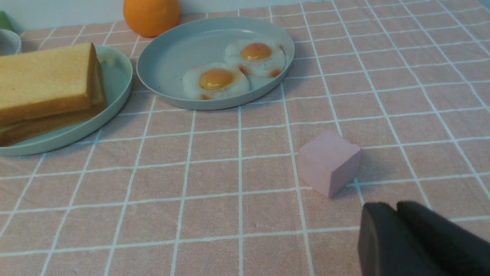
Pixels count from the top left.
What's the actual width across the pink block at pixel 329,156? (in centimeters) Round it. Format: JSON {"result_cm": 5}
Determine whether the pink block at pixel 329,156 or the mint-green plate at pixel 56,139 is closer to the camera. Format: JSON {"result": "pink block"}
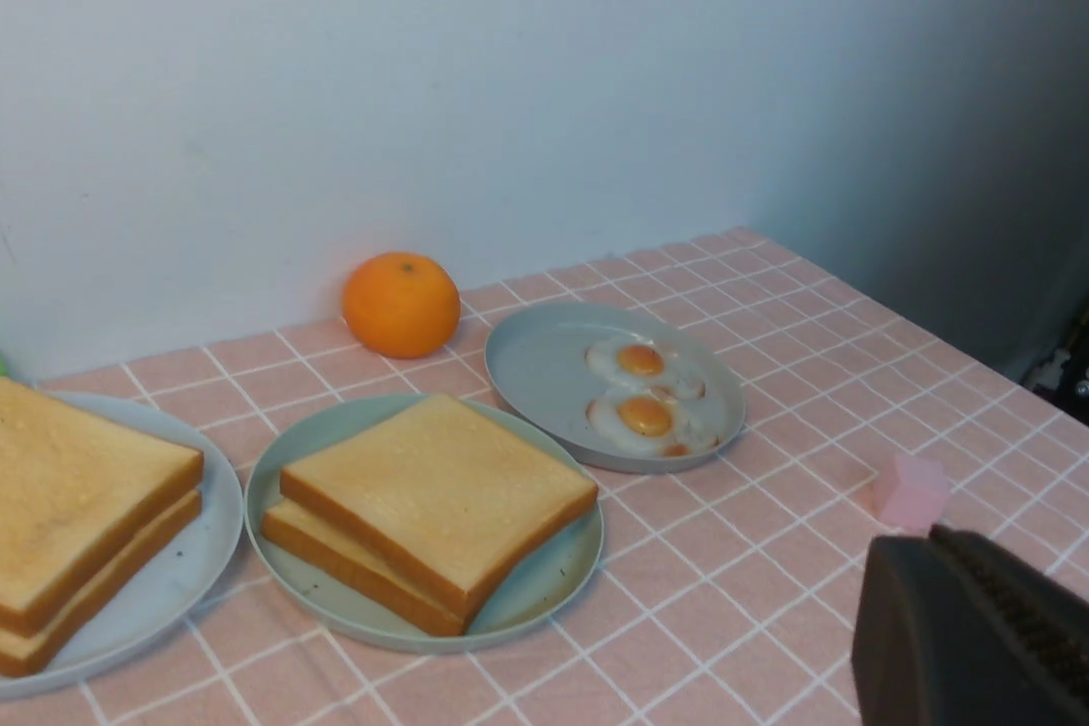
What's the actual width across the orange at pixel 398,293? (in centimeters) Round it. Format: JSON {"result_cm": 8}
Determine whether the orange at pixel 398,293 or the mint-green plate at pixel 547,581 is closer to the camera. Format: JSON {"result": "mint-green plate"}
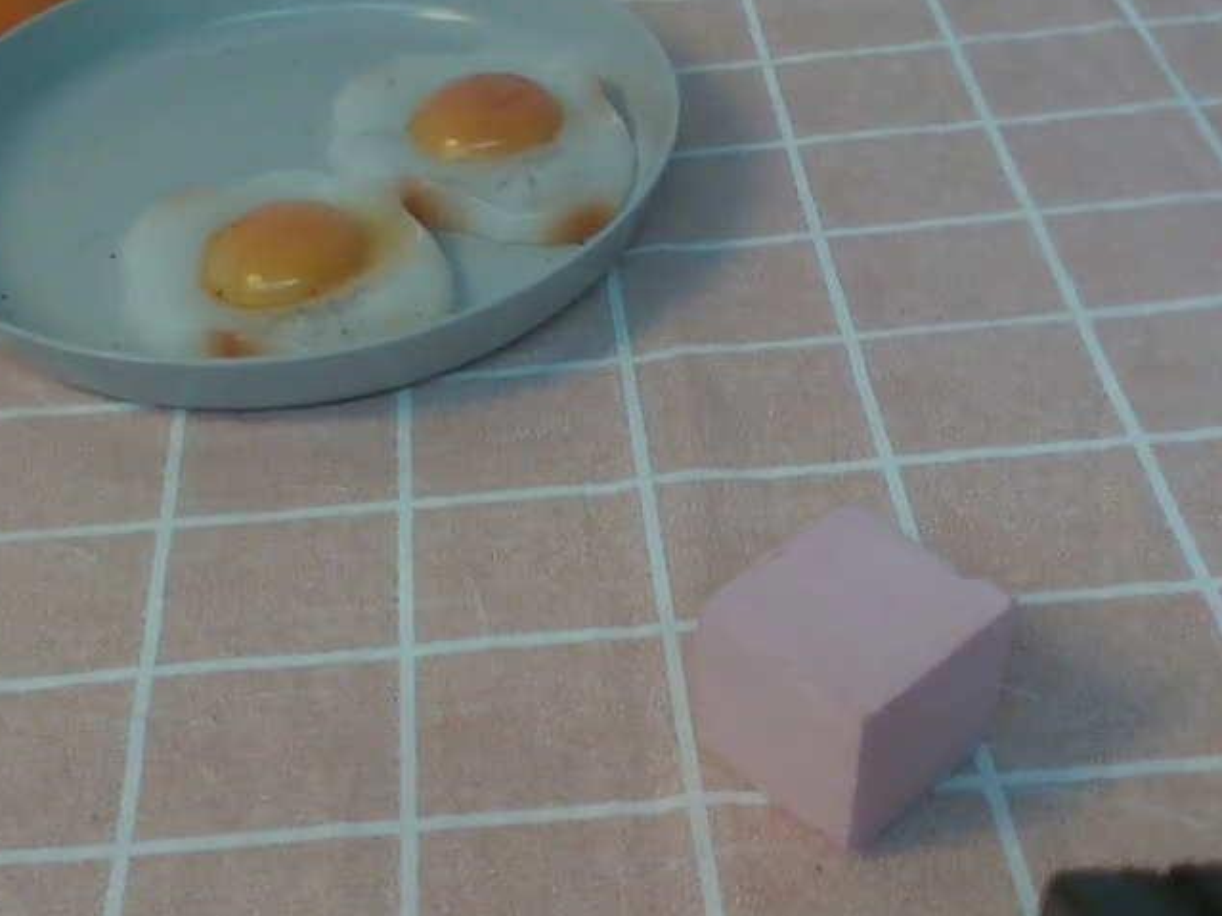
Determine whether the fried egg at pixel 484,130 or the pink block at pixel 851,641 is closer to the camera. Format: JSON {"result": "pink block"}
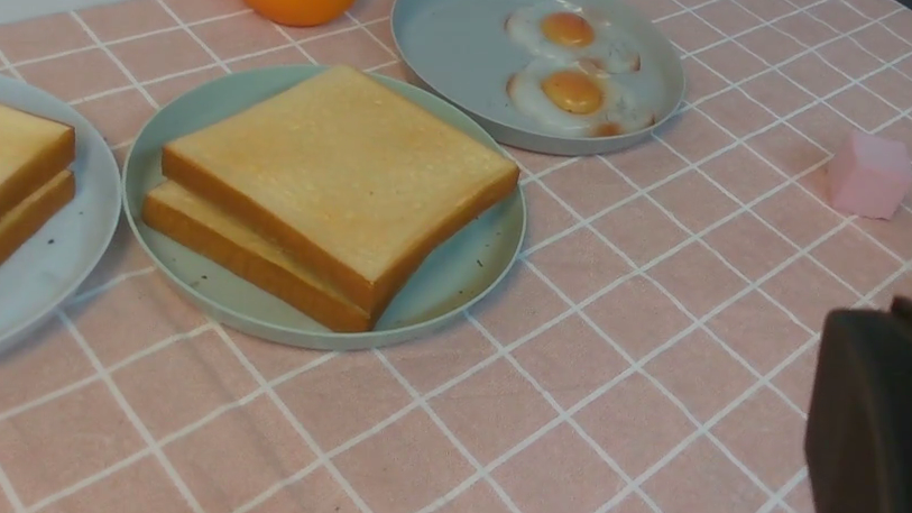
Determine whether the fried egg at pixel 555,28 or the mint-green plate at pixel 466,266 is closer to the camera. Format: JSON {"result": "mint-green plate"}
